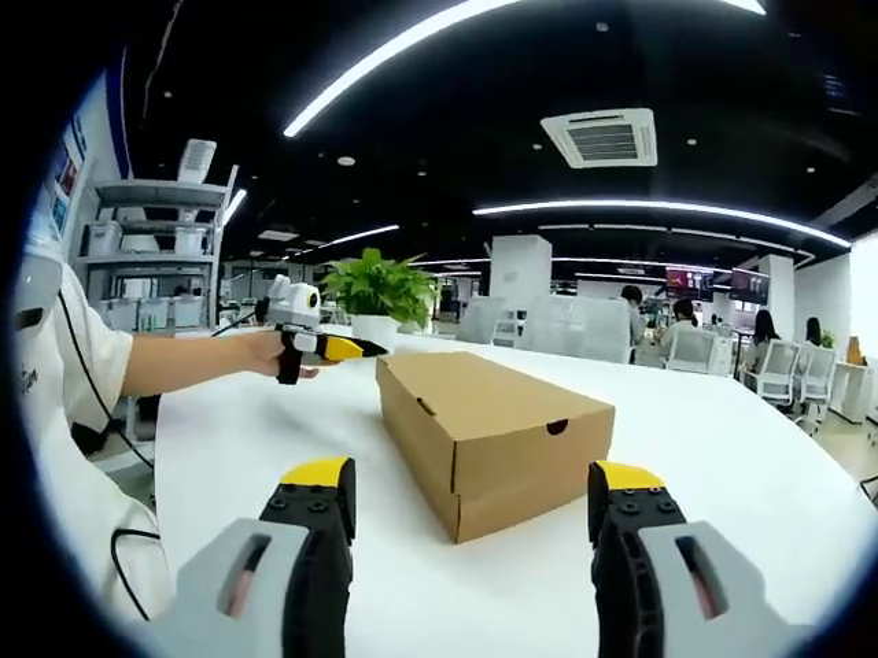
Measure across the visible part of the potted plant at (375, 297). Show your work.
Actual size ≈ 26.0 cm
Endpoints: (350, 313), (422, 270)
Size in pixels = √((422 - 350)² + (313 - 270)²) = 84 px
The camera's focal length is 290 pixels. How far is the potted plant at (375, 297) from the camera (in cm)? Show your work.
Depth = focal length × actual size / size in pixels = 290 × 26.0 / 84 = 89.8 cm
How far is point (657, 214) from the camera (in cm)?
345.9
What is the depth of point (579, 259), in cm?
492.6
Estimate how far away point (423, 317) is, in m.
0.909
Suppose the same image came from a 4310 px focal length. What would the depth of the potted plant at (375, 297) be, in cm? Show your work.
Depth = focal length × actual size / size in pixels = 4310 × 26.0 / 84 = 1334.0 cm
